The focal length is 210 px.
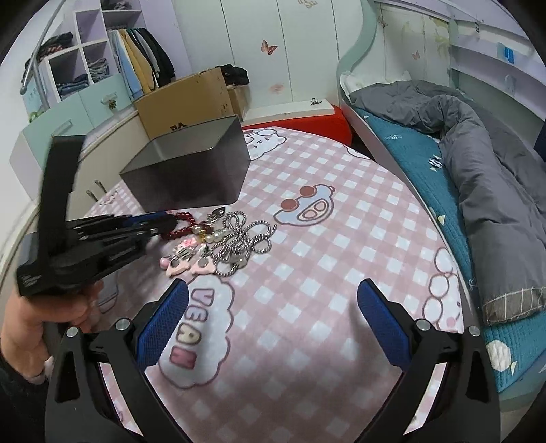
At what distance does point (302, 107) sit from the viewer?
1.339m

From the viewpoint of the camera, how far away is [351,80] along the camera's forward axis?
1.218 meters

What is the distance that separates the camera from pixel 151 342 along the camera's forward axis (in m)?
0.064

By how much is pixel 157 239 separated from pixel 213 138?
0.494 feet

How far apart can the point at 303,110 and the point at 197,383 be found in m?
1.505

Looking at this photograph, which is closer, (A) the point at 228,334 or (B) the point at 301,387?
(B) the point at 301,387

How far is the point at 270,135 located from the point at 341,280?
25.1 cm

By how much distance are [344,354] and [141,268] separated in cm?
20.0

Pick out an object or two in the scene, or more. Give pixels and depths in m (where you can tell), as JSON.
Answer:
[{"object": "grey quilt", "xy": [478, 164]}, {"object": "teal sheet", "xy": [406, 143], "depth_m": 0.761}, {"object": "pink-and-white checked tablecloth", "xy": [307, 211], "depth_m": 0.196}]

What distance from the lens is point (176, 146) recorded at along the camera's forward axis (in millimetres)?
273

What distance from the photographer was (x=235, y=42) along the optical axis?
3.675 feet

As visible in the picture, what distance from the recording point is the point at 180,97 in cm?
83.4

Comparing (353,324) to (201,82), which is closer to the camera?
(353,324)

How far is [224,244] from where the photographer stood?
18.6 centimetres

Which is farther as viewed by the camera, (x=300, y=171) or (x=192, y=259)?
(x=300, y=171)

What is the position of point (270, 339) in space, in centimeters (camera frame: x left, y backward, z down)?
(0.1, -12.3, 7.7)

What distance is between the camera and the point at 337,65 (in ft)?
4.048

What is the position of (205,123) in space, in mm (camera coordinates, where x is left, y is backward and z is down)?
(87, -245, -129)
